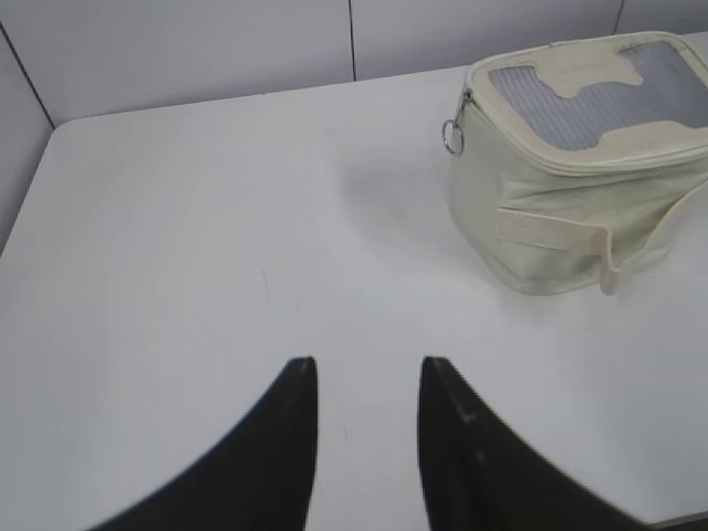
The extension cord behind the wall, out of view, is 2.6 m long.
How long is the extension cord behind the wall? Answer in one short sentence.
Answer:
The extension cord is 2.6 m long.
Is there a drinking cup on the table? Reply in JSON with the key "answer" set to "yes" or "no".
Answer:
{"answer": "no"}
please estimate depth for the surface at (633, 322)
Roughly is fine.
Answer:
The distance between the lens and the surface at (633, 322) is 43 centimeters.
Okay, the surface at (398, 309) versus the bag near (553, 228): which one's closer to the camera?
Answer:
Of the surface at (398, 309) and the bag near (553, 228), nearest the camera position is the bag near (553, 228).
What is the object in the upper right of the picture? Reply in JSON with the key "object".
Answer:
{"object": "cream zippered bag"}
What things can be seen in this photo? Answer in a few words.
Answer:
A cream zippered bag, a white table and two black gripper fingers.
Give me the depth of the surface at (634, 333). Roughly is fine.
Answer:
Along the camera's viewing axis, the surface at (634, 333) is 42 centimeters out.
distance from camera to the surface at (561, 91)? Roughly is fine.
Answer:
The distance between the lens and the surface at (561, 91) is 41 centimeters.
